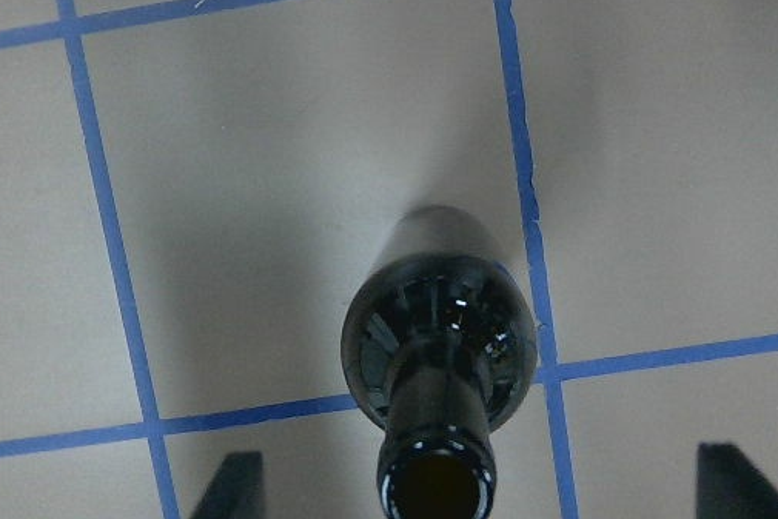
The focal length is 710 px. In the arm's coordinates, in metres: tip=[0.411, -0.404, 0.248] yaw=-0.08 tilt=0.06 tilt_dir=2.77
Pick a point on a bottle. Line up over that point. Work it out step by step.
Bottle: at (436, 353)
Spot straight below the gripper: (475, 448)
Gap right in the image ~ -0.011 m
Gap up in the image ~ 0.006 m
Image right, in the arm's axes = (cos(yaw), sin(yaw)) = (cos(-0.08), sin(-0.08)) = (0.997, -0.080)
Image up, in the arm's axes = (-sin(yaw), cos(yaw)) = (0.080, 0.997)
Move = gap right * image right + gap up * image up = -0.011 * (0.997, -0.080) + 0.006 * (0.080, 0.997) = (-0.010, 0.007) m
New position = tip + move = (0.411, -0.404) + (-0.010, 0.007) = (0.401, -0.397) m
Length of the move = sqrt((-0.010)**2 + 0.007**2) = 0.012 m
Lined up before moving (within 0.02 m)? 0.012 < 0.02, so yes
